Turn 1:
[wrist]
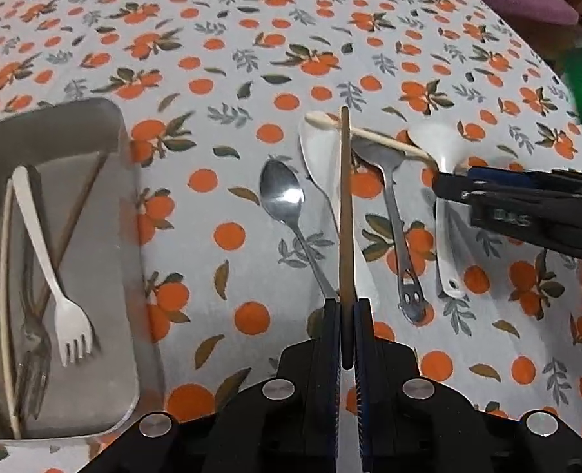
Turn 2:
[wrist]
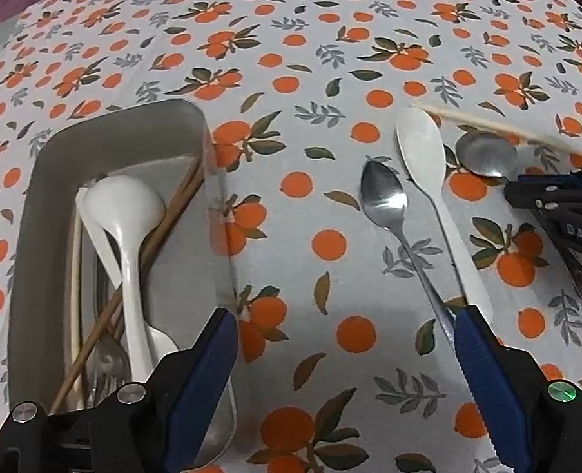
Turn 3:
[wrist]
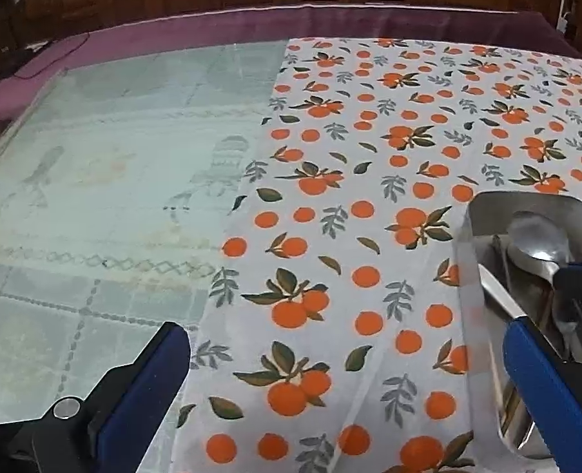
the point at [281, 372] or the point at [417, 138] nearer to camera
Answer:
point at [281, 372]
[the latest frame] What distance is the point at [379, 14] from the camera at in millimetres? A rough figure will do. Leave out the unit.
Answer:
989
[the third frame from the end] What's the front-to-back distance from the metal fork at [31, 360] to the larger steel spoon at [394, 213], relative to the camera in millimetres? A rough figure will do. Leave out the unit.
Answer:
77
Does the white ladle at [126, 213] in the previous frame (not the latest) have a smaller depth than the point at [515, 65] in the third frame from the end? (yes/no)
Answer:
Yes.
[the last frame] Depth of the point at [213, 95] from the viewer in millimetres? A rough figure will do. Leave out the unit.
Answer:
542
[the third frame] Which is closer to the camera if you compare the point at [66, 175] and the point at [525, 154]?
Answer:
point at [525, 154]
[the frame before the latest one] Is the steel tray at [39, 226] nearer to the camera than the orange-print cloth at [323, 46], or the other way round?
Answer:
steel tray
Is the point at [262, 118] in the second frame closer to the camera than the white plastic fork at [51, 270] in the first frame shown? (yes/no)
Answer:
No.
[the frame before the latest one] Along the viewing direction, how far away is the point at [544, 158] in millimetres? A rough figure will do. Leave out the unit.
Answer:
260
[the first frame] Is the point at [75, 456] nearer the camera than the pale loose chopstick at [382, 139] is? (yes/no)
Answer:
Yes.
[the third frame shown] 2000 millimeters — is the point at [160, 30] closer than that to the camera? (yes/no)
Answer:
Yes.
